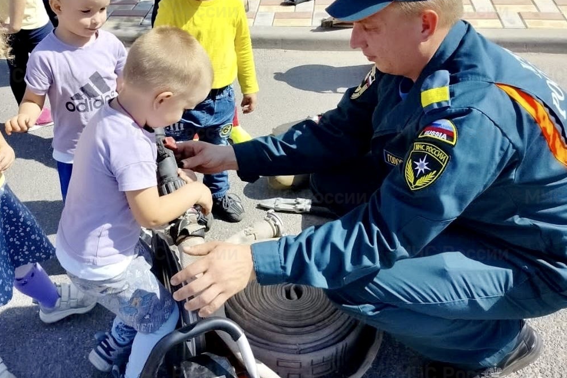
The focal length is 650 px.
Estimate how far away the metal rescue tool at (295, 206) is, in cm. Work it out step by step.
Opposite edges: (256, 205), (333, 212)
Physical size parallel to the image plane ≈ 35.2 cm
Size in the image = √((333 - 256)² + (212 - 205)²) = 77 px
Depth = focal length × physical size / size in the image = 650 × 35.2 / 77 = 297.1 cm
